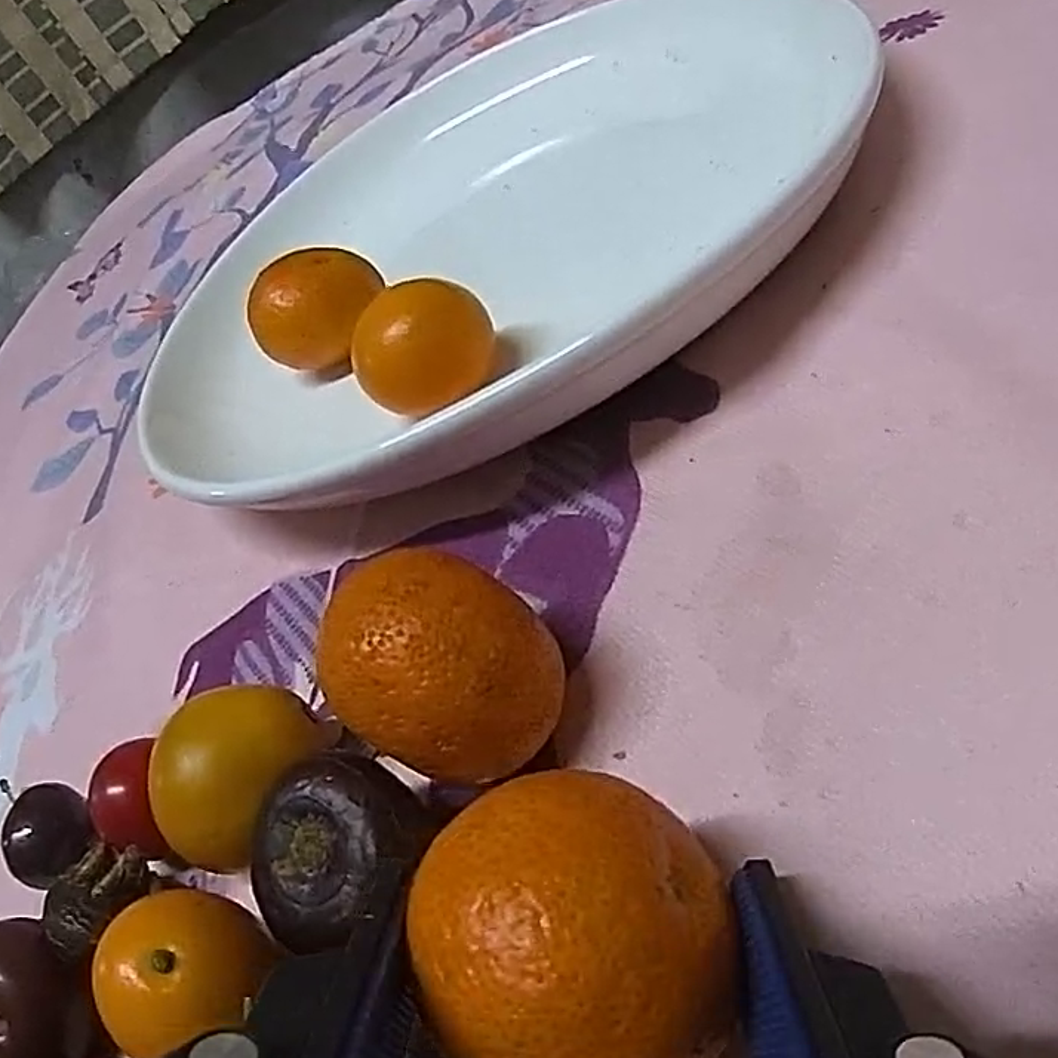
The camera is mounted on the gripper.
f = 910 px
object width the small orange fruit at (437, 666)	4 centimeters
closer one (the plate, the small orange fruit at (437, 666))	the small orange fruit
